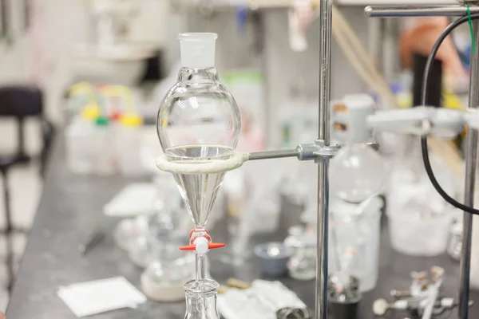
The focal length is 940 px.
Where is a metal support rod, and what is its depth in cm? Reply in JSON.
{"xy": [418, 11], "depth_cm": 94.2}
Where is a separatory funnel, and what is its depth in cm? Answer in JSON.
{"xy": [199, 138], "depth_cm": 90.6}
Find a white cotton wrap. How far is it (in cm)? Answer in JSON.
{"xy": [202, 164], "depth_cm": 86.5}
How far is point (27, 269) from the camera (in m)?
1.26
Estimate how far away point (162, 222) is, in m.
1.31
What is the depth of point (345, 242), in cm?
117.1
